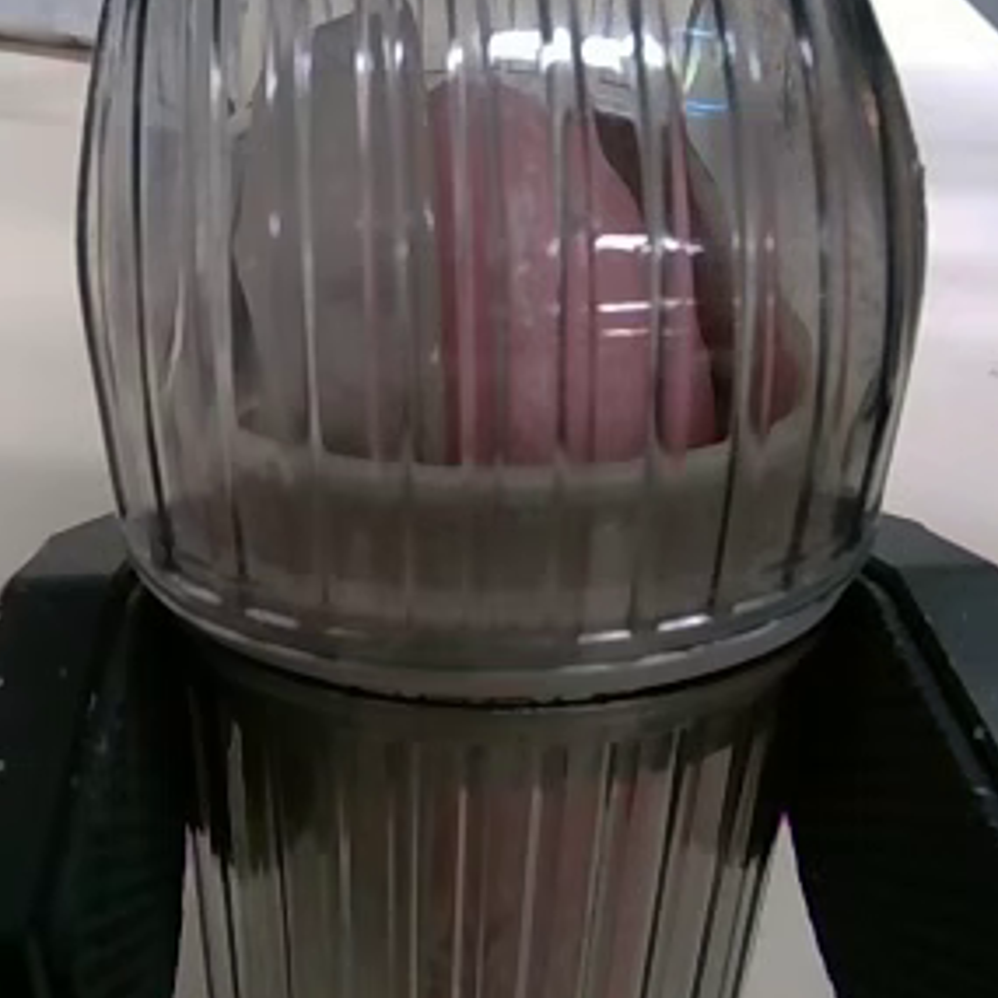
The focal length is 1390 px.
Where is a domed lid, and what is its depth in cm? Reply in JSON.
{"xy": [502, 250], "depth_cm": 6.3}
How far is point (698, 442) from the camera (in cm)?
6.5
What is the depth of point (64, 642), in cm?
7.2
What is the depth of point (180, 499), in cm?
7.1
